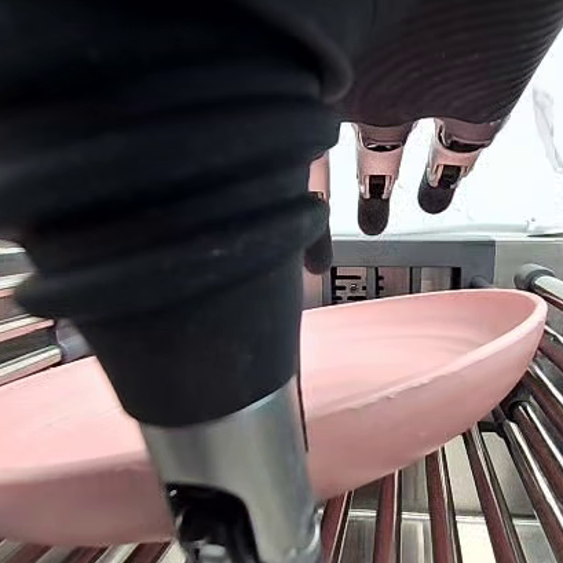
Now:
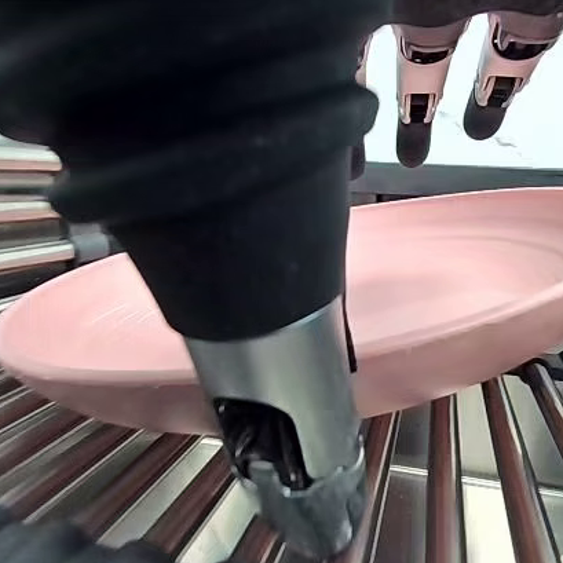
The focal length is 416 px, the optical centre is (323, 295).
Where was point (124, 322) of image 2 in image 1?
hidden
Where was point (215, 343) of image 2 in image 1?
on the gripper
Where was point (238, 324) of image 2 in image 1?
on the gripper
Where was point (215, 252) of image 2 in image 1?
on the gripper
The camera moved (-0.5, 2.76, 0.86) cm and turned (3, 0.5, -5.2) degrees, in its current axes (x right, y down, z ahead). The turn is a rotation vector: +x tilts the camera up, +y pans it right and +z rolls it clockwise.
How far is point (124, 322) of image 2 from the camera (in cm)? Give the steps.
Same point in image 1: hidden, so can't triangulate
Depth: about 18.5 cm
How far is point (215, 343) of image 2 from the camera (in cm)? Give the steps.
Same point in image 1: it moves with the camera, so can't triangulate
Depth: about 6.0 cm
